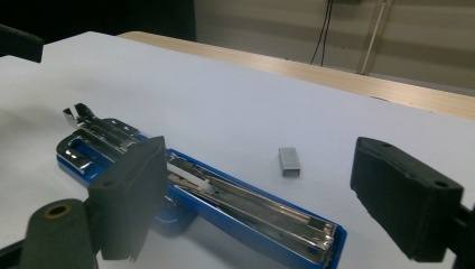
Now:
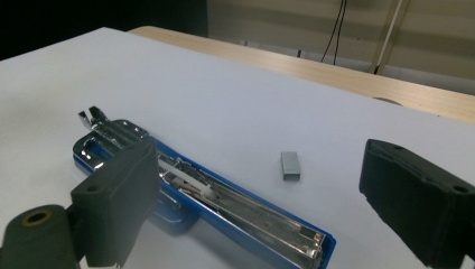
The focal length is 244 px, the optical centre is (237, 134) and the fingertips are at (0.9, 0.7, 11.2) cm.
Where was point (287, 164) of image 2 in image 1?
[286, 159]
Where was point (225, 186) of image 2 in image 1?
[225, 180]
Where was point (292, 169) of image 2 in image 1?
[292, 165]
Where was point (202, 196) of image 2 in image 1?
[200, 192]
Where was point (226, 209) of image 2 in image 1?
[228, 203]
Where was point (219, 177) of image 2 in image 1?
[217, 172]
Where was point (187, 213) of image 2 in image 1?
[183, 212]
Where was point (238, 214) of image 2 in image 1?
[240, 208]
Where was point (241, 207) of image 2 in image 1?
[243, 202]
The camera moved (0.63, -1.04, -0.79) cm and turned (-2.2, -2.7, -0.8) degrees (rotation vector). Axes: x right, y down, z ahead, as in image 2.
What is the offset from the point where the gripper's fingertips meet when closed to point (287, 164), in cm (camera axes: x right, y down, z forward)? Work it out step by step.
Match in image 1: (286, 159)
Lens distortion: small
Corrected for the turn = (286, 159) rotated by (2.2, 2.7, 0.8) degrees = (298, 151)
Shift in y = 151 - 164 = -13 px
Pixels from centre = 151 - 134 = 17 px
Depth = (focal length · move down - pixels from centre · move ahead) / shift = (244 · (-1.04) - 17 · (-0.79)) / (-13) = (-253.76 - (-13.43)) / (-13) = -240.33 / (-13) = 18.5 cm
Right of the camera = (x - centre x) · depth / focal length = (287 - 237) · 18.5 / 244 = 3.8 cm
Down from the camera = (y - centre y) · depth / focal length = (164 - 134) · 18.5 / 244 = 2.3 cm
Offset = (right, down, depth) - fingertips = (3.8, 2.3, 18.5) - (0.9, 0.7, 11.2) = (2.9, 1.6, 7.3) cm
Between the fingers? no
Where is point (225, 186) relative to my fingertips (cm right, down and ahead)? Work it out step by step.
Match in image 1: (225, 180)
Lens distortion: small
Corrected for the turn = (225, 180) rotated by (2.2, 2.7, 0.8) degrees = (236, 170)
Shift in y = 170 - 186 = -16 px
Pixels from centre = 170 - 134 = 36 px
Depth = (focal length · move down - pixels from centre · move ahead) / shift = (244 · (-1.04) - 36 · (-0.79)) / (-16) = (-253.76 - (-28.44)) / (-16) = -225.32 / (-16) = 14.1 cm
Right of the camera = (x - centre x) · depth / focal length = (225 - 237) · 14.1 / 244 = -0.7 cm
Down from the camera = (y - centre y) · depth / focal length = (186 - 134) · 14.1 / 244 = 3.0 cm
Offset = (right, down, depth) - fingertips = (-0.7, 3.0, 14.1) - (0.9, 0.7, 11.2) = (-1.6, 2.3, 2.9) cm
Between the fingers? no
